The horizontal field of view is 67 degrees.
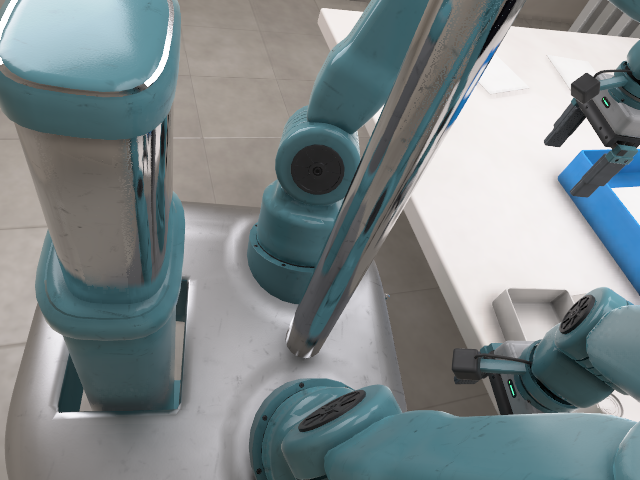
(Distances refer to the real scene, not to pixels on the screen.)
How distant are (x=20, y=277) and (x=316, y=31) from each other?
1.94 m

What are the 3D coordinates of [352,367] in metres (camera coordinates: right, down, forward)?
(0.044, 0.172, 0.654)

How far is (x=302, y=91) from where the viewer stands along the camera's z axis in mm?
2288

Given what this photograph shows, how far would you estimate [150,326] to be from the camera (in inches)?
16.49

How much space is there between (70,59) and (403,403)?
1.853 feet

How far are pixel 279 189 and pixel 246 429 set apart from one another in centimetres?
29.9

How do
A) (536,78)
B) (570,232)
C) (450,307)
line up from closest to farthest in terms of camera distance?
(450,307) < (570,232) < (536,78)

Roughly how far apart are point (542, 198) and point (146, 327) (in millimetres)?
938

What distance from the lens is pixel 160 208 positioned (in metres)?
0.35

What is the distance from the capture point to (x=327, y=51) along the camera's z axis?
2546mm

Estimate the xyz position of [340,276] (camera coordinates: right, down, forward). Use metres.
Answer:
(0.021, 0.037, 0.486)

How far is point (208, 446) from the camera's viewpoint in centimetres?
55.2

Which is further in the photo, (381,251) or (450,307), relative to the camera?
(381,251)

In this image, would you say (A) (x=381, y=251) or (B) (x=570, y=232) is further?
(A) (x=381, y=251)

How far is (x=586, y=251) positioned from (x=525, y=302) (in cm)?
24.2

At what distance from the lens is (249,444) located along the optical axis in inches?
21.95

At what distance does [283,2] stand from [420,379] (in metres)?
2.21

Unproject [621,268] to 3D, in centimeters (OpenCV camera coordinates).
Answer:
(62.0, 5.9, 99.4)

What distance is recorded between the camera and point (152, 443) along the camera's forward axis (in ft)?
1.77

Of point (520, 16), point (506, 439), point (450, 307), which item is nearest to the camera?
point (506, 439)

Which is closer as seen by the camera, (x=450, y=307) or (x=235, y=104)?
(x=450, y=307)

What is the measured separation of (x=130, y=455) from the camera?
52.8cm

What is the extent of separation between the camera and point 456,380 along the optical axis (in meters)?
0.61
